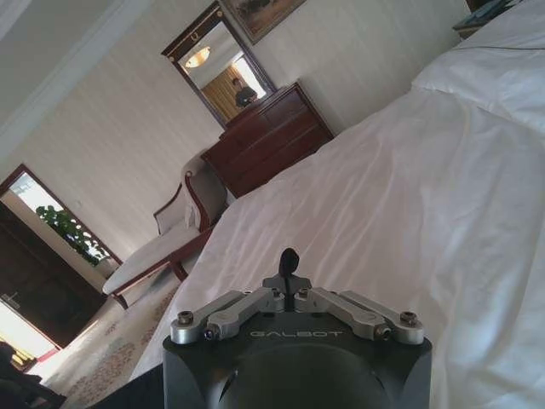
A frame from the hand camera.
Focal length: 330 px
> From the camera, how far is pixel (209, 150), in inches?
Roughly 128.9 inches.
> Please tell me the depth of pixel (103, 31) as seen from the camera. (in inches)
Its depth is about 131.5 inches.
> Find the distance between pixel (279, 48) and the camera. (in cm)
325.1 centimetres, roughly.
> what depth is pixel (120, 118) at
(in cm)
371.7 centimetres from the camera.
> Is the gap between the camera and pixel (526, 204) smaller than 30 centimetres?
no
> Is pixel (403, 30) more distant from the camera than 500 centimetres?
no
